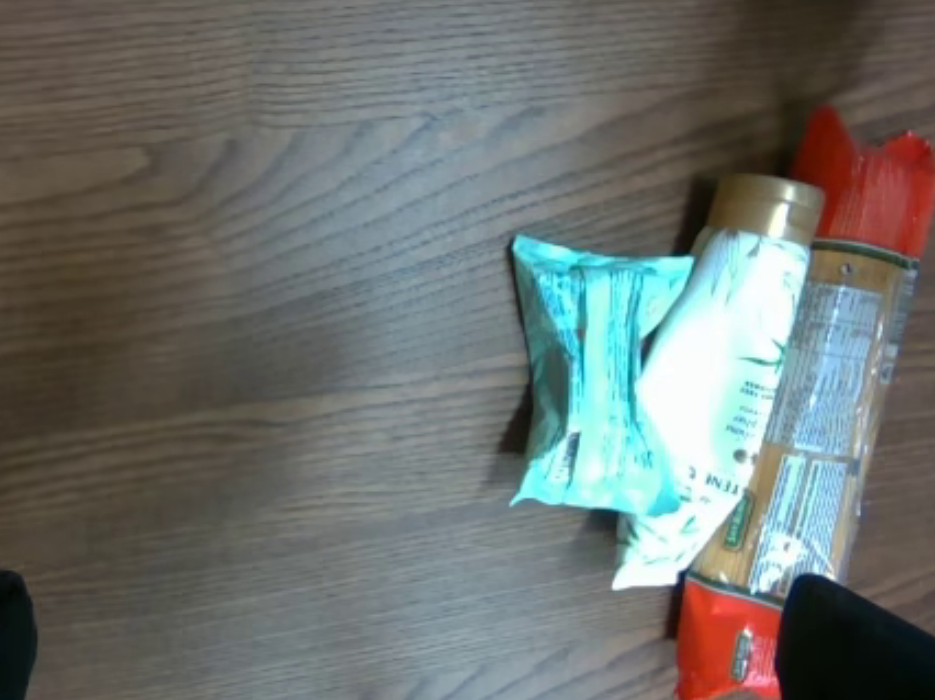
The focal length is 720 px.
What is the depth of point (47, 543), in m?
0.34
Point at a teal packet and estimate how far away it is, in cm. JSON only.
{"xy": [595, 299], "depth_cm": 32.4}
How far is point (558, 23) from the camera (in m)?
0.34
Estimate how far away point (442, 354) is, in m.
0.35
